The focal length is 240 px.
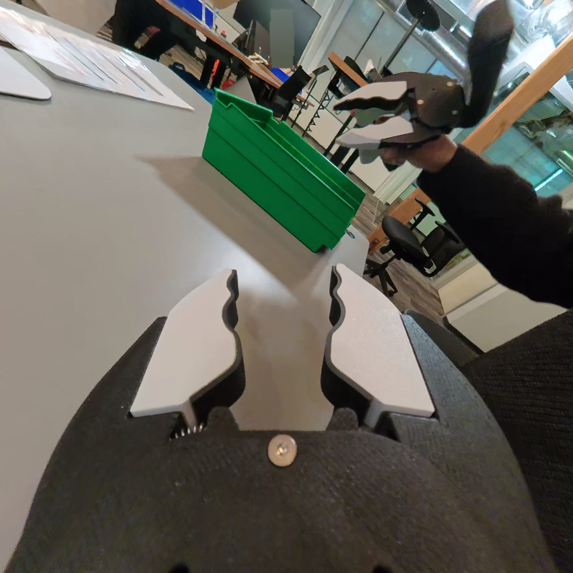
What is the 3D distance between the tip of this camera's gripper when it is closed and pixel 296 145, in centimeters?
50.0

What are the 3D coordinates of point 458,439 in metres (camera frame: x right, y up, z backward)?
(0.039, -0.035, -0.055)

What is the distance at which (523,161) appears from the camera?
13.787 ft

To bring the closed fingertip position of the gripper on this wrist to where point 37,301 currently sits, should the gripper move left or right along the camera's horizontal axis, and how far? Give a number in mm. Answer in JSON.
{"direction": "left", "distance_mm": 158}

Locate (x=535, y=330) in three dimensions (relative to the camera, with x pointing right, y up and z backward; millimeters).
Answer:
(253, -45, -243)

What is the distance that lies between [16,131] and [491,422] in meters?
0.398

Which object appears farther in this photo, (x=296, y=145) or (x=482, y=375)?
(x=296, y=145)

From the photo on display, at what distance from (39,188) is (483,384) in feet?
1.446

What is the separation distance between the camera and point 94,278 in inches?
7.21

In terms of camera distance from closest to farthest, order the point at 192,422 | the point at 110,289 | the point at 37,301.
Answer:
the point at 192,422 < the point at 37,301 < the point at 110,289

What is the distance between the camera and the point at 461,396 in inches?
2.49

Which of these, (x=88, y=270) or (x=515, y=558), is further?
(x=88, y=270)

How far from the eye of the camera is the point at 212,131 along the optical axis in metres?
0.393

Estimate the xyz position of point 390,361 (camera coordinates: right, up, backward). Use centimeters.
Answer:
(3.2, -2.3, -7.3)

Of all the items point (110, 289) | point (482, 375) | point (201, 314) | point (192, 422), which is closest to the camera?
point (192, 422)

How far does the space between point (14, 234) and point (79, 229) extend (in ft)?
0.125

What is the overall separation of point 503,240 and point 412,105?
9.44 inches

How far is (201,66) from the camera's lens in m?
4.427

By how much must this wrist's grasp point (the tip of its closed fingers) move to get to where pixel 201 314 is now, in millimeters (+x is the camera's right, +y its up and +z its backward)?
(-32, -21, 52)

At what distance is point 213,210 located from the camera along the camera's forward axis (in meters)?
0.336

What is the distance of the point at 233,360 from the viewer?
74 millimetres

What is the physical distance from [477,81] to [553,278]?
0.956 ft

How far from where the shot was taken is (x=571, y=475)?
15.5 cm

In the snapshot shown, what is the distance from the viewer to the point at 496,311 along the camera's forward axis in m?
2.532

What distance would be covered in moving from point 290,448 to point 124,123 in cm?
47.3

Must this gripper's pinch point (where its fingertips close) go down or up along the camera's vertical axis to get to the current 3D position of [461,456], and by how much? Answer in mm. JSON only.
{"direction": "down", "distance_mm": 47}

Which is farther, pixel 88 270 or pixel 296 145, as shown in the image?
pixel 296 145
